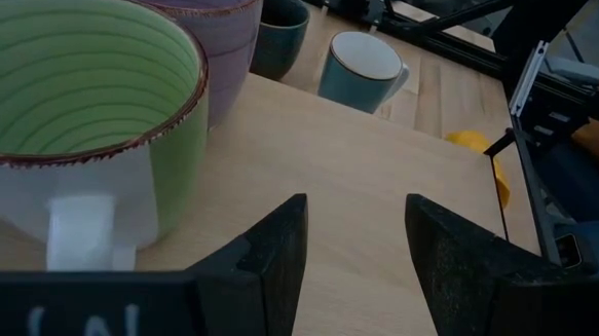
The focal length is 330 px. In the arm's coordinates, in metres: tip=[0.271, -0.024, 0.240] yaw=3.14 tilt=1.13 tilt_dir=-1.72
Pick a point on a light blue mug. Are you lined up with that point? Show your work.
Light blue mug: pixel (366, 70)
Spot straight below the gripper: (293, 314)
Offset right in the image ≈ 0.068 m
Offset up in the image ≈ 0.282 m
Image right, in the arm's axes = (cos(yaw), sin(yaw)) = (cos(3.14), sin(3.14)) = (-1.000, 0.002)
Image up, in the arm's axes = (-sin(yaw), cos(yaw)) = (-0.002, -1.000)
Move = offset right * image right + offset up * image up = 0.068 * (-1.000, 0.002) + 0.282 * (-0.002, -1.000) = (-0.069, -0.282) m
Target = tip + move = (0.271, -0.024) + (-0.069, -0.282) = (0.202, -0.306) m
Distance to move = sqrt((-0.069)^2 + (-0.282)^2) = 0.290 m
Lined up (within 0.02 m)? 0.290 >= 0.02, so no
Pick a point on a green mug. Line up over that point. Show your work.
Green mug: pixel (104, 67)
Spot straight below the gripper: (293, 314)
Offset right in the image ≈ -0.110 m
Offset up in the image ≈ 0.068 m
Image right, in the arm's axes = (cos(yaw), sin(yaw)) = (cos(3.14), sin(3.14)) = (-1.000, 0.002)
Image up, in the arm's axes = (-sin(yaw), cos(yaw)) = (-0.002, -1.000)
Move = offset right * image right + offset up * image up = -0.110 * (-1.000, 0.002) + 0.068 * (-0.002, -1.000) = (0.110, -0.068) m
Target = tip + move = (0.271, -0.024) + (0.110, -0.068) = (0.381, -0.092) m
Distance to move = sqrt(0.110^2 + (-0.068)^2) = 0.129 m
Lined up before the move (within 0.02 m)? 0.129 >= 0.02, so no
